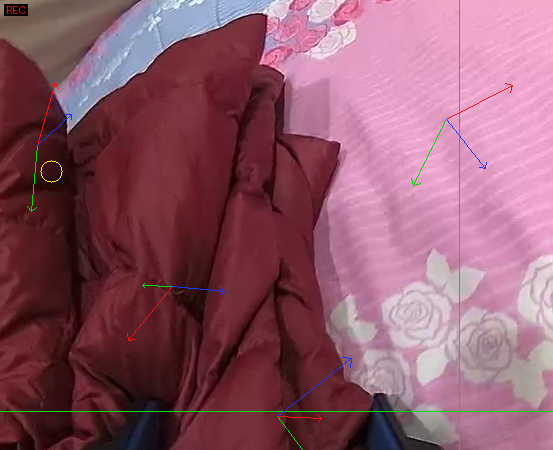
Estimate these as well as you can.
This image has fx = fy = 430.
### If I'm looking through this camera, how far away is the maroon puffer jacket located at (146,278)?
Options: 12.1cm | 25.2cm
12.1cm

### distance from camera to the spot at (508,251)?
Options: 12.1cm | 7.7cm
12.1cm

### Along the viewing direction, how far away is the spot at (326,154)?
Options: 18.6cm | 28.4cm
18.6cm

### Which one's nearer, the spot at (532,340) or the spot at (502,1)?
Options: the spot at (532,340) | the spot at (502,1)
the spot at (532,340)

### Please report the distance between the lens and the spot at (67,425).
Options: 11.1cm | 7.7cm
11.1cm

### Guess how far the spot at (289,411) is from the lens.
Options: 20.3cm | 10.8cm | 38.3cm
10.8cm

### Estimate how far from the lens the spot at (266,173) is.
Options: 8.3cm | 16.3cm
16.3cm

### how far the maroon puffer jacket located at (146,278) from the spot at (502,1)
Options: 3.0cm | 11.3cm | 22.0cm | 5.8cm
22.0cm

